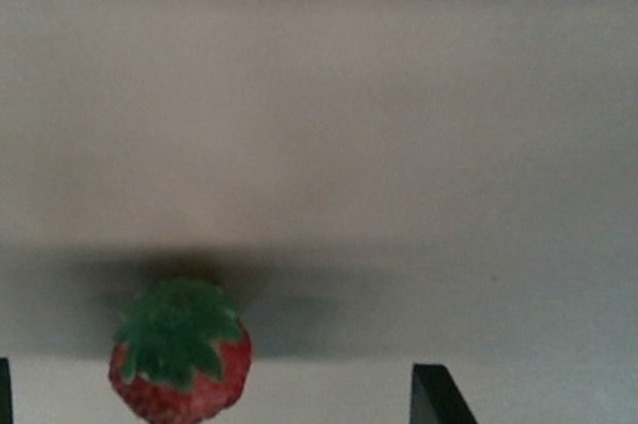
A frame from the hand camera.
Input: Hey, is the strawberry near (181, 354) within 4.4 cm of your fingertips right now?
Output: yes
